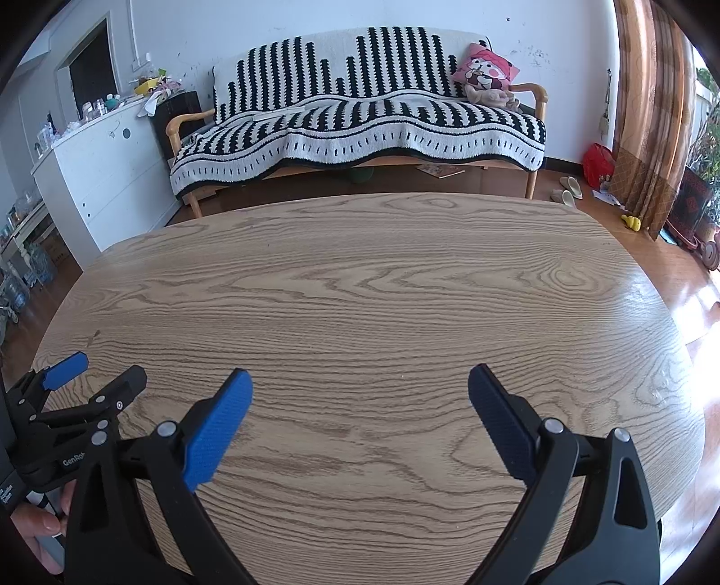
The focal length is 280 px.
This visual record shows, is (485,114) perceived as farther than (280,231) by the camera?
Yes

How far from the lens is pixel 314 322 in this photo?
0.266 m

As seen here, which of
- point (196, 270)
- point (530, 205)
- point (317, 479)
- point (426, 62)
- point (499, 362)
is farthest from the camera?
point (426, 62)

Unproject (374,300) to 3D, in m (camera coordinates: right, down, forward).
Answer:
(0.013, 0.005, 0.278)

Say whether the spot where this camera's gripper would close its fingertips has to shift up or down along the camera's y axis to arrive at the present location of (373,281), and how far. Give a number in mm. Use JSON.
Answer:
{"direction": "up", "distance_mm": 52}

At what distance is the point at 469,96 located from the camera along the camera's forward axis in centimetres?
102.6

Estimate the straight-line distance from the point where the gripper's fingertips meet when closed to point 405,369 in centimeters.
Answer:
10.4

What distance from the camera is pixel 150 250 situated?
41.0 cm

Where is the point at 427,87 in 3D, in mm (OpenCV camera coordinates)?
(341, -1072, 1097)

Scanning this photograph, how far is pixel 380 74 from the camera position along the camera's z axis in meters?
1.080

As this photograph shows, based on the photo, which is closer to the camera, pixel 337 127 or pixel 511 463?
pixel 511 463

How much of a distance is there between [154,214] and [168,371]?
63.10 inches

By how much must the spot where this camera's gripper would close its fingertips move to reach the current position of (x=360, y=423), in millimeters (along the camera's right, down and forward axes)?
(-2, 62, 66)

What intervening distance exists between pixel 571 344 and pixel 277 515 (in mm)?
301

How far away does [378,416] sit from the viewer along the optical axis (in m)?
0.197

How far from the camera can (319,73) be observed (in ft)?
3.555

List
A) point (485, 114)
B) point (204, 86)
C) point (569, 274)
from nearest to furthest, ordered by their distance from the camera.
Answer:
1. point (569, 274)
2. point (485, 114)
3. point (204, 86)

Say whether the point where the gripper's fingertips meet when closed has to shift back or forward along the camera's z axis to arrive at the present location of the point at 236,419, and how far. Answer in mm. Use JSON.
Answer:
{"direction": "back", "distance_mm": 43}

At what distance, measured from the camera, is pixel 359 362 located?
23.2 cm

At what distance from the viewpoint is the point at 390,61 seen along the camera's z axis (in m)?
1.044

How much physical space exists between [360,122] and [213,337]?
90.6 centimetres

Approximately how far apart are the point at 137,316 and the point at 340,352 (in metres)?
0.306

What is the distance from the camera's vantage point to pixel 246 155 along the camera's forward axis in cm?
90.1

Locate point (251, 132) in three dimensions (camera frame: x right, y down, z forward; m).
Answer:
(-0.434, -0.639, 0.885)

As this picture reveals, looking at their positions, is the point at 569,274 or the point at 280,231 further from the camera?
the point at 280,231

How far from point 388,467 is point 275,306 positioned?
19.5 cm

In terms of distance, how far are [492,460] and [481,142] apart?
41.18 inches
